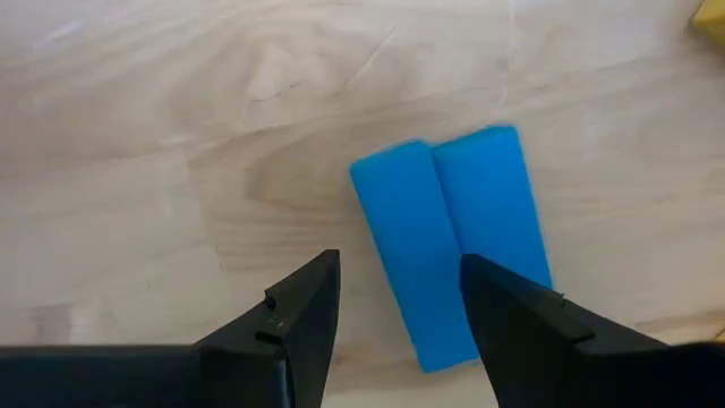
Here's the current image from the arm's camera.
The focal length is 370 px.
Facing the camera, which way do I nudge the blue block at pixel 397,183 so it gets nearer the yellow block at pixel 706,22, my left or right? left
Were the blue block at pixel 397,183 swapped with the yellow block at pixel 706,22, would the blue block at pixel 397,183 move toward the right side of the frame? yes
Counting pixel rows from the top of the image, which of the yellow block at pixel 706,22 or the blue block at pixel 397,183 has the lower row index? the yellow block
